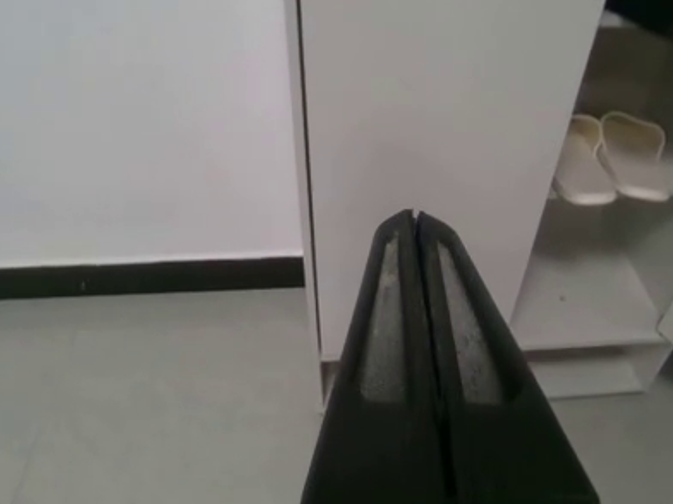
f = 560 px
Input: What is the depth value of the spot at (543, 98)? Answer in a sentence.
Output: The z-distance from the camera to the spot at (543, 98) is 46.9 centimeters.
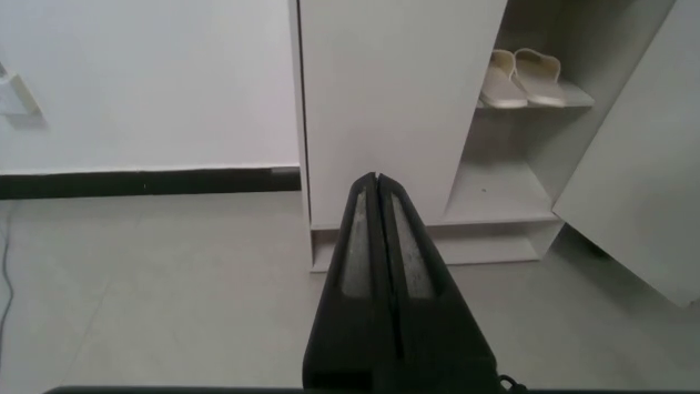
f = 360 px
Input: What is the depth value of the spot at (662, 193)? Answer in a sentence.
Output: The z-distance from the camera to the spot at (662, 193) is 50.9 centimeters.
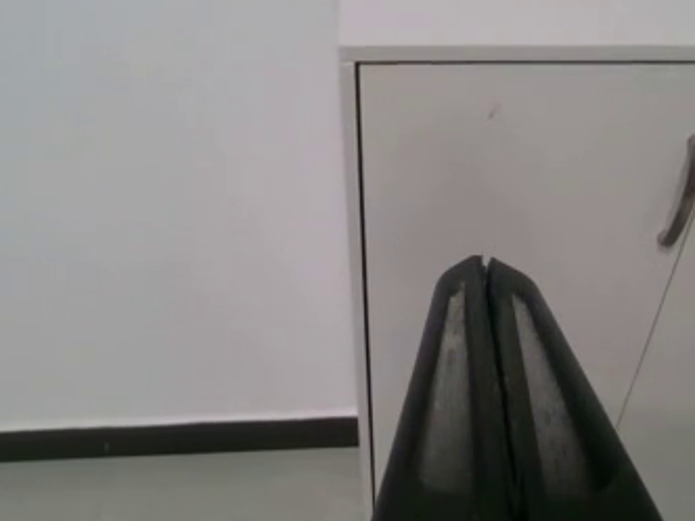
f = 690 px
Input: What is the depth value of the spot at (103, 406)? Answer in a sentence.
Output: The z-distance from the camera to the spot at (103, 406) is 99.1 centimeters.
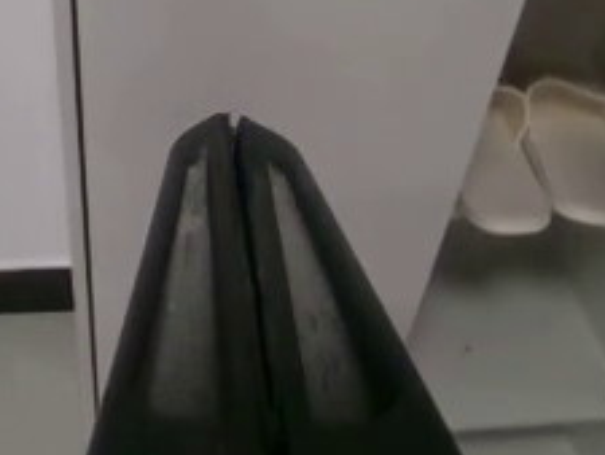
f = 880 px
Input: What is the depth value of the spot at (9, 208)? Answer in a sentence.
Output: The z-distance from the camera to the spot at (9, 208) is 85.2 centimeters.
